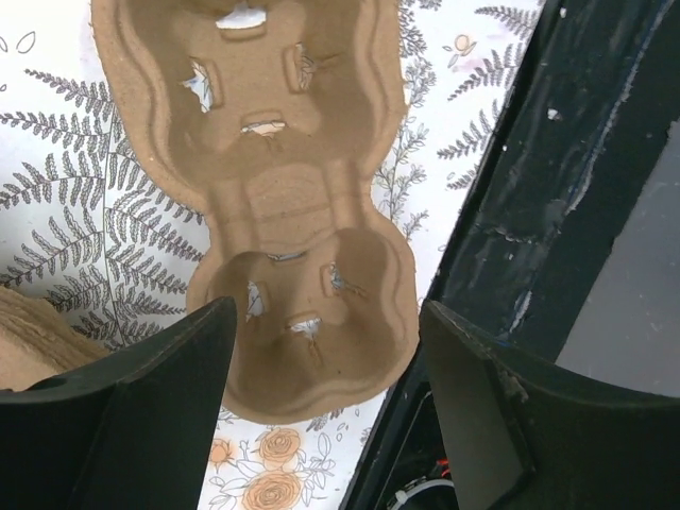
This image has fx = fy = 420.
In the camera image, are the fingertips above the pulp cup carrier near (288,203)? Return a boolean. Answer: False
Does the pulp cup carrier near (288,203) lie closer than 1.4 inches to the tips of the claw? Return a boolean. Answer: False
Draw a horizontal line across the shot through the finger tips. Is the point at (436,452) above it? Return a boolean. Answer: False
